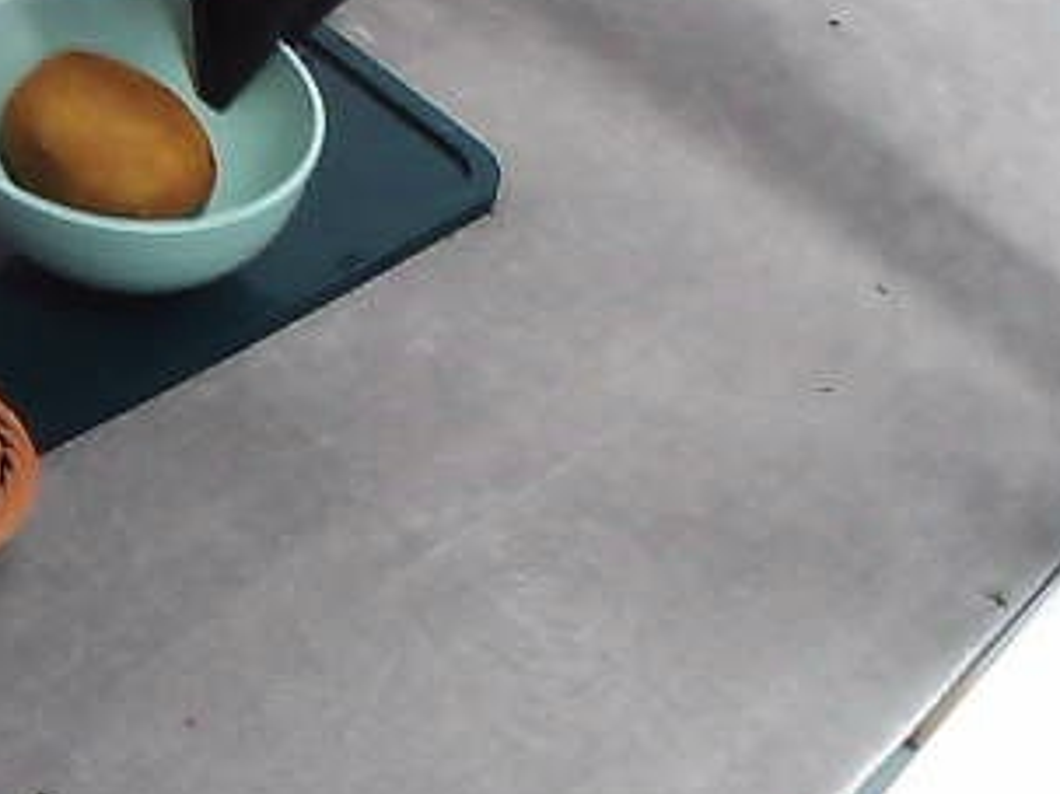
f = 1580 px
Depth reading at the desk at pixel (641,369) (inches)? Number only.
23.4
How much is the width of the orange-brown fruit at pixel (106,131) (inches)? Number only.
2.8
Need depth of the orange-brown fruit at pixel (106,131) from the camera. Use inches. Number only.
20.4
